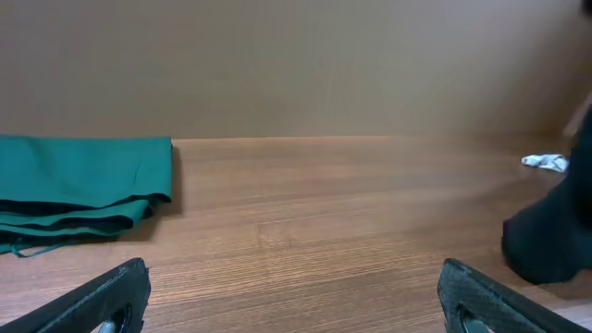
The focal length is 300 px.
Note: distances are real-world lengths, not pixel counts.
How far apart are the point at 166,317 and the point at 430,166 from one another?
1.710 feet

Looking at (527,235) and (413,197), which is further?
(413,197)

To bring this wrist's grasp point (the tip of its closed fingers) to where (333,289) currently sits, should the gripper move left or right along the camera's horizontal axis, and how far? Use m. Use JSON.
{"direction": "right", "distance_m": 0.039}

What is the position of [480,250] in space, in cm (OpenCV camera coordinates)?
(23.9, 10.8, 38.8)

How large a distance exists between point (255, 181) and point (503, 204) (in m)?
0.409

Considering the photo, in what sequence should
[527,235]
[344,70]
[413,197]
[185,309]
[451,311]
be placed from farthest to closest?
[344,70], [413,197], [527,235], [185,309], [451,311]

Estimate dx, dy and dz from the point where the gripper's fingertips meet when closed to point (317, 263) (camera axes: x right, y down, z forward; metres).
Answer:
(0.025, 0.075, 0.246)

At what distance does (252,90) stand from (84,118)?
1.002 feet

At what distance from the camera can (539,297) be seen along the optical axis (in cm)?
32.8

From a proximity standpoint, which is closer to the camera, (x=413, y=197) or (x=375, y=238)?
(x=375, y=238)

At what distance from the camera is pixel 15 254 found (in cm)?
31.1

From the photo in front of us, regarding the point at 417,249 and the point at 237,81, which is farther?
the point at 237,81

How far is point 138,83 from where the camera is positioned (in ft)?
1.721

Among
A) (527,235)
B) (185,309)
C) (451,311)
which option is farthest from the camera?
(527,235)

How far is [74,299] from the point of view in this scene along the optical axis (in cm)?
6.6

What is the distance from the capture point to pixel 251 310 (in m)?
0.282

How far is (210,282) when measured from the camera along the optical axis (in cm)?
30.5

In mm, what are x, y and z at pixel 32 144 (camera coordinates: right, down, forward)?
(-383, -33, 431)

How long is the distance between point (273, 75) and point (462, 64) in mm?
434

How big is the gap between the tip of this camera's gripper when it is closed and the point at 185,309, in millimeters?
229

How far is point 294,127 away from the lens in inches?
25.48

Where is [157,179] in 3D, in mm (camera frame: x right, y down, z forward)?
(-185, 16, 399)

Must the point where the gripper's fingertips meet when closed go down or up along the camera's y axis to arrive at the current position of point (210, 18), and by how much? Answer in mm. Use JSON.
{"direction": "up", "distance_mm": 283}

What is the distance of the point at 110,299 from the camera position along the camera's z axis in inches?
2.98

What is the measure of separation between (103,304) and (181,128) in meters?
0.554

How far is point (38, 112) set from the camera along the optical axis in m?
0.507

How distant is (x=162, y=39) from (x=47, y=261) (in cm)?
36.6
